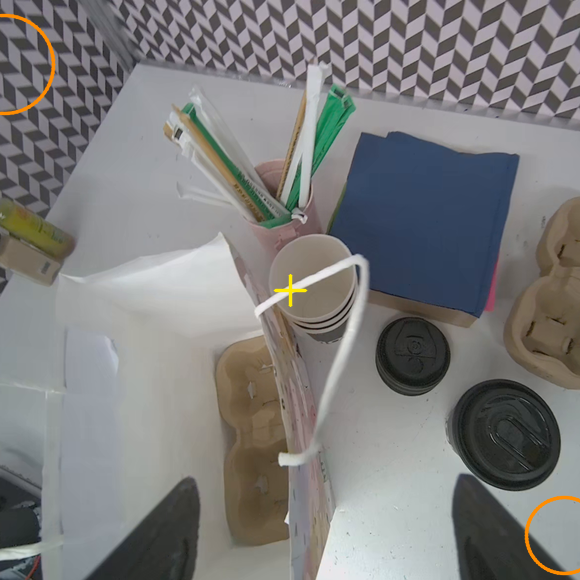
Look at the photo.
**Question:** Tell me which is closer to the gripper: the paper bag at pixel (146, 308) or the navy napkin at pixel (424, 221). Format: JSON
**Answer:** {"value": "paper bag"}

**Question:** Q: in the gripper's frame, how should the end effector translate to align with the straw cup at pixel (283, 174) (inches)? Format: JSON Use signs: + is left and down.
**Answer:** {"left_in": 0.9, "down_in": -1.5}

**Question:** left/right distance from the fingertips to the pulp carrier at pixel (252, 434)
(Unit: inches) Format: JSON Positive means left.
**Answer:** {"left_in": 2.3}

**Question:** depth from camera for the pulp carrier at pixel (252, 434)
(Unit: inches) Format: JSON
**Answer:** {"value_in": 15.6}

